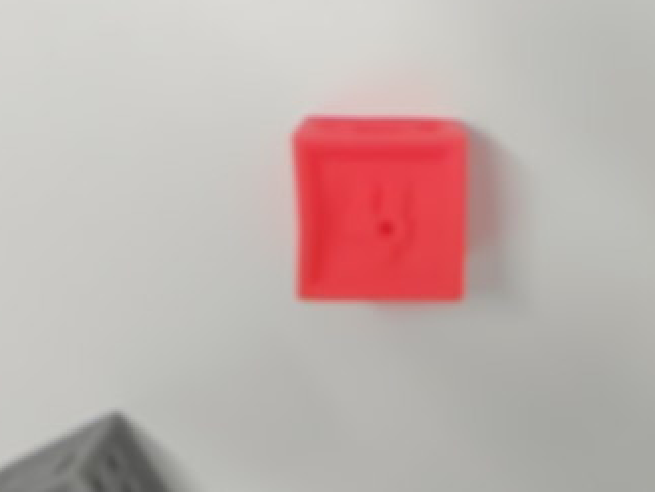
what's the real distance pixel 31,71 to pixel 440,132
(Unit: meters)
0.148 meters

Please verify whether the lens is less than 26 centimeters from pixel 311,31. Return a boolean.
false

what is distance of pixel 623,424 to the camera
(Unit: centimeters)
38.6 centimeters

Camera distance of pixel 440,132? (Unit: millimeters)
331 millimeters

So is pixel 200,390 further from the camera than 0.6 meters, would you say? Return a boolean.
false

